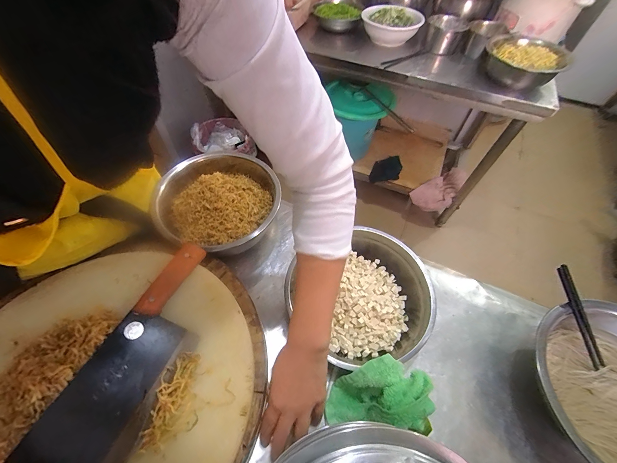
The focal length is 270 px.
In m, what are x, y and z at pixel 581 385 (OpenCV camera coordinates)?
(0.409, 0.232, 0.408)

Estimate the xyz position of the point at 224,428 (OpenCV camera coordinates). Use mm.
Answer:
(-95, 224, 309)

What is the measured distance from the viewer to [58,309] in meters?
0.379

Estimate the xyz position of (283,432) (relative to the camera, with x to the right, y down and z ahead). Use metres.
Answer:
(-0.033, 0.272, 0.367)

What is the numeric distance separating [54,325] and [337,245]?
1.285 ft

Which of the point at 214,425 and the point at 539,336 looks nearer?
the point at 214,425

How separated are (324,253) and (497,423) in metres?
0.391

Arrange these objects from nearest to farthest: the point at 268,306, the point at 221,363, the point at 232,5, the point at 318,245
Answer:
the point at 232,5 → the point at 318,245 → the point at 221,363 → the point at 268,306

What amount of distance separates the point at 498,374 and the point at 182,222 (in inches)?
23.90

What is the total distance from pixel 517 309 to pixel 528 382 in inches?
5.08

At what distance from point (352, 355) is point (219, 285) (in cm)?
23.3

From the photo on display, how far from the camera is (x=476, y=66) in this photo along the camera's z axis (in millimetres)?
1016

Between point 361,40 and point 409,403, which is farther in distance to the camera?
point 361,40

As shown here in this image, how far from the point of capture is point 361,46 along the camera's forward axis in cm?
121.9

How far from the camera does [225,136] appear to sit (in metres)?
1.477

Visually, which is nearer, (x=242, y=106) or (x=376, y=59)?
(x=242, y=106)

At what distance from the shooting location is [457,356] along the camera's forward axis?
0.460m

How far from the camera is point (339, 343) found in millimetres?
438

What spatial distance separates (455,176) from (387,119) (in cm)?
54.2

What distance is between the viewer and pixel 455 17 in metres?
1.051

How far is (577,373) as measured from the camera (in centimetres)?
41.8

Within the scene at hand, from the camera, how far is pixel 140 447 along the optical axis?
29.1cm

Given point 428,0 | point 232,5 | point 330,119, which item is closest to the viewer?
point 232,5
